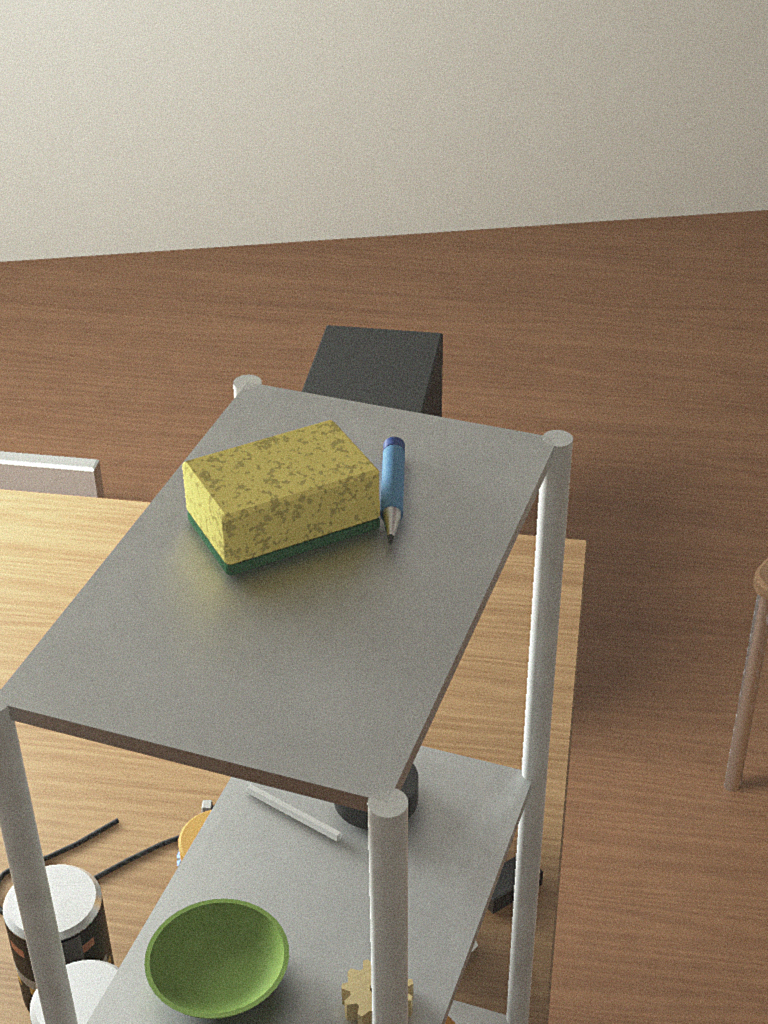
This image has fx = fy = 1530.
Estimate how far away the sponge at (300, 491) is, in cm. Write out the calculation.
True span ≈ 10.1 cm
Edge pixels: (191, 523), (377, 469)
Span in the image = √((377 − 191)² + (523 − 469)²) = 194 px
Distance = focal length × true span ÷ span in the image = 1530 × 10.1 ÷ 194 = 79.7 cm
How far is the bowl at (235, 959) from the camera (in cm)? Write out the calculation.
True span ≈ 8.3 cm
Edge pixels: (145, 959), (288, 959)
Span in the image = 288 − 145 = 143 px
Distance = focal length × true span ÷ span in the image = 1530 × 8.3 ÷ 143 = 88.8 cm
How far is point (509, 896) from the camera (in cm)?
128.1
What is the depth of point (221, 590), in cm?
76.2
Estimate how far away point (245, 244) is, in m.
4.362
